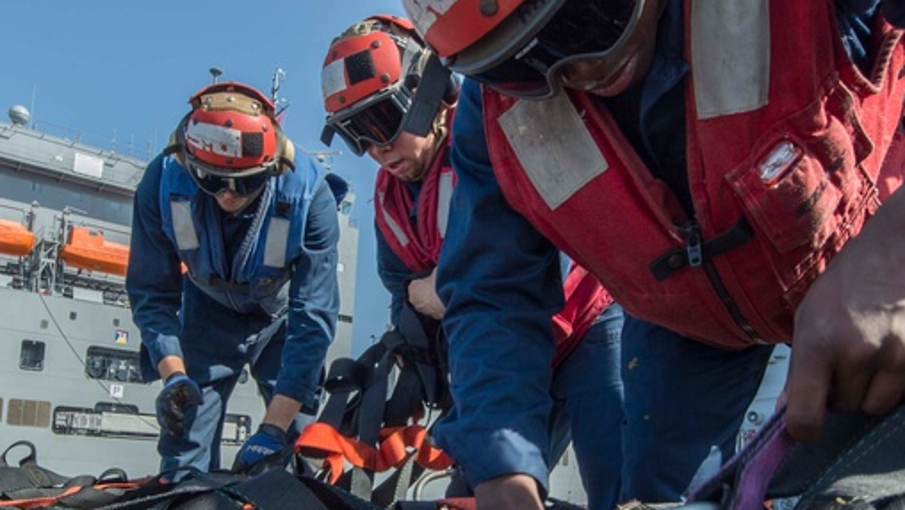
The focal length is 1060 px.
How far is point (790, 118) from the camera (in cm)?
82.9
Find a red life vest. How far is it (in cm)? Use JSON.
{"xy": [740, 113], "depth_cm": 82.1}
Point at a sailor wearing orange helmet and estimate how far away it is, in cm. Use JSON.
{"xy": [417, 214], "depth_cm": 183.8}
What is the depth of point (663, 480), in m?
1.167
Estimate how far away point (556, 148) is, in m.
0.872
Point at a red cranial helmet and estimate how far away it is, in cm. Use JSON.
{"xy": [382, 84], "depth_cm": 182.4}
